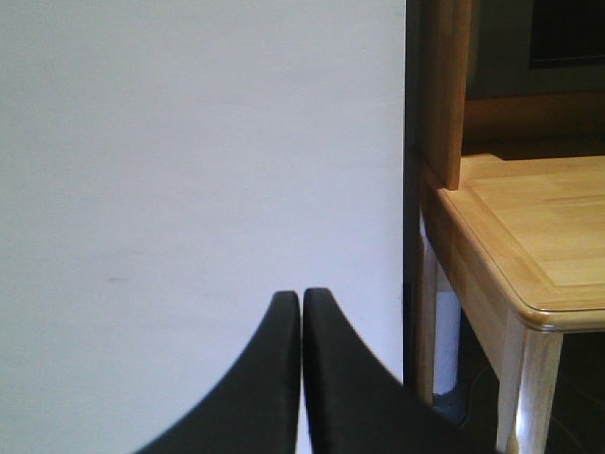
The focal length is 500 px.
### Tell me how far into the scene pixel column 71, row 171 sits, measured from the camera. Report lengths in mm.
Approx. 737 mm

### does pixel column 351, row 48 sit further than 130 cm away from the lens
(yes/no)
No

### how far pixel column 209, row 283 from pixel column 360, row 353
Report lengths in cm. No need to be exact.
Approx. 76 cm

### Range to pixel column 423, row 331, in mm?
Approx. 945 mm

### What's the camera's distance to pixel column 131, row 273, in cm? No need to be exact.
Approx. 82 cm

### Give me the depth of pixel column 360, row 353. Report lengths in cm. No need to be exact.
Approx. 9 cm

